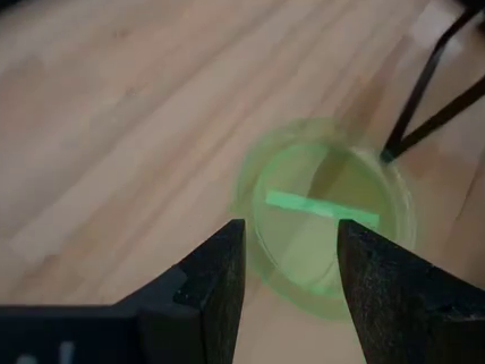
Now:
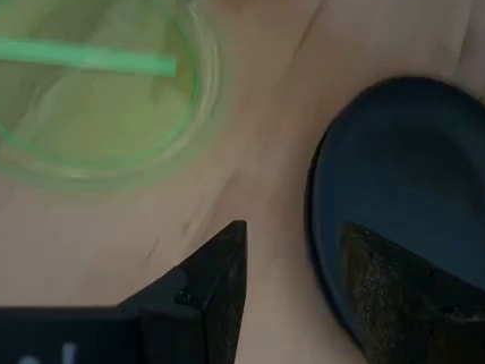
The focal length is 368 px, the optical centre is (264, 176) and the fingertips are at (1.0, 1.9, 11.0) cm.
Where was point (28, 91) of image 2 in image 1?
[290, 230]
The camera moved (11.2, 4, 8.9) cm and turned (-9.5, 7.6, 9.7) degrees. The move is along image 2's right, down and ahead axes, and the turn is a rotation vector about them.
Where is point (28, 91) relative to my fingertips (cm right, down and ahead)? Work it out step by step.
In image 1: (290, 230)
Lens distortion: small
With the camera's turn undone = (290, 230) rotated by (9.5, -7.6, -9.7) degrees = (245, 168)
Disparity in x = 245 - 28 = 217 px
Pixels from centre = 245 - 264 = -19 px
Depth = (focal length · move right - pixels from centre · move ahead) / disparity = (368 · 11.2 - (-19) · 8.9) / 217 = (4121.6 - (-169.1)) / 217 = 4290.7 / 217 = 19.8 cm
Right of the camera = (x - centre x) · depth / focal length = (28 - 264) · 19.8 / 368 = -12.7 cm
Down from the camera = (y - centre y) · depth / focal length = (91 - 176) · 19.8 / 368 = -4.6 cm
From the fingertips = (right, down, depth) - fingertips = (-12.7, -4.6, 19.8) - (1.0, 1.9, 11.0) = (-13.7, -6.5, 8.8) cm
Between the fingers? no
